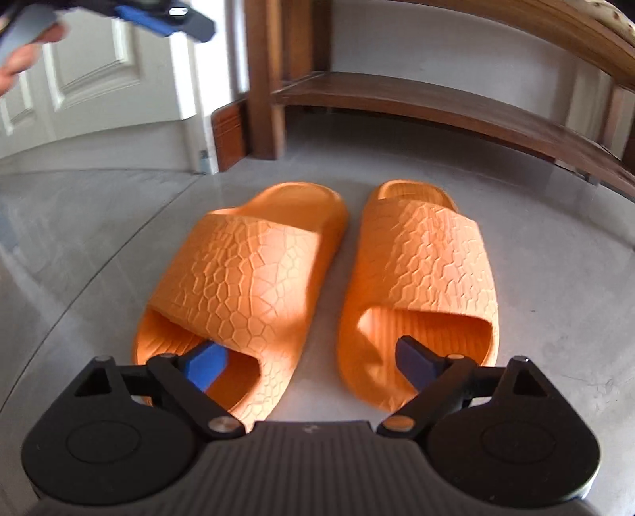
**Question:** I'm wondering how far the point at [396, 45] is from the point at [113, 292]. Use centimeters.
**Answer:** 58.6 centimeters

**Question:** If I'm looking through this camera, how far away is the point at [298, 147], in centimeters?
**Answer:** 48.3 centimeters

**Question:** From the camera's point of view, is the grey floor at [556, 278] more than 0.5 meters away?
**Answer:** no

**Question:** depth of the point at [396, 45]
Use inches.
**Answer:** 16.2 inches

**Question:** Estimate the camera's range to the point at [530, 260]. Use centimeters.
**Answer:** 27.9 centimeters

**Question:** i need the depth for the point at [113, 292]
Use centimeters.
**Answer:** 25.7 centimeters

